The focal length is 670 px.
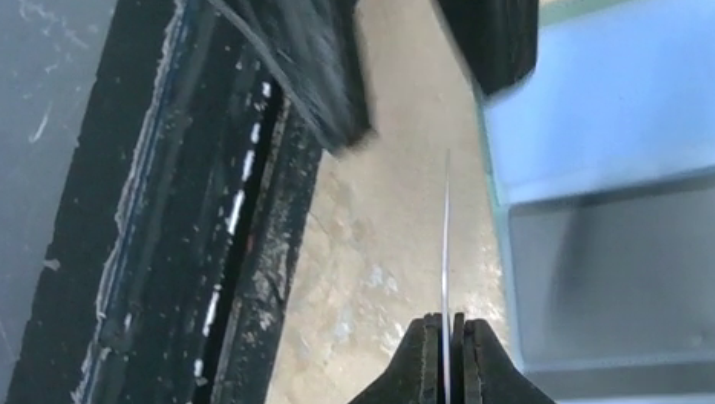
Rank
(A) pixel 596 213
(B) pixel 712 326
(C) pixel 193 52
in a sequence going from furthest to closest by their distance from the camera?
(C) pixel 193 52, (A) pixel 596 213, (B) pixel 712 326

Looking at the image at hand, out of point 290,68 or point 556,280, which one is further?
point 556,280

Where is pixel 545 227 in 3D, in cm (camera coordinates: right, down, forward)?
(6.4, 0.9, 22.0)

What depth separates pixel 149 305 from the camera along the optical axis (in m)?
0.326

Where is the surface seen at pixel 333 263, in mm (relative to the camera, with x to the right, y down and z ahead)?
(-9, 25, 280)

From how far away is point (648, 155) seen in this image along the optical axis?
8.24 inches

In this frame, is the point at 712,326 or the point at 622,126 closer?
the point at 712,326

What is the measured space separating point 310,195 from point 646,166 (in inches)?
5.63

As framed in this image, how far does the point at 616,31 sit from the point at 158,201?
0.728 feet

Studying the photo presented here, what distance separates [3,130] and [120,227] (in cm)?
11.5

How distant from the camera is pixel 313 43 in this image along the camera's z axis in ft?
0.366

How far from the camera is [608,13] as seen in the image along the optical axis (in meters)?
0.222

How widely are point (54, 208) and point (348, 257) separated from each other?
176 millimetres

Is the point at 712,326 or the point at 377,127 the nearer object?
the point at 712,326

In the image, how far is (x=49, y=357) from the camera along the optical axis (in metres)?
0.351

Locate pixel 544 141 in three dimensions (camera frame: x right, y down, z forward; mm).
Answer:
(67, -22, 230)

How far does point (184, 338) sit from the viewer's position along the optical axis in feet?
1.025

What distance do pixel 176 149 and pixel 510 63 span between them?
0.231 meters

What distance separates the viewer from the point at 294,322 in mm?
287

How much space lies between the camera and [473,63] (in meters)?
0.139

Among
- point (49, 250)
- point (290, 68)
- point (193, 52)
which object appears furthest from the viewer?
point (49, 250)

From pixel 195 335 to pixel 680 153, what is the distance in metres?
0.218

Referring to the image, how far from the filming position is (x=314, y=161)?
0.294 metres
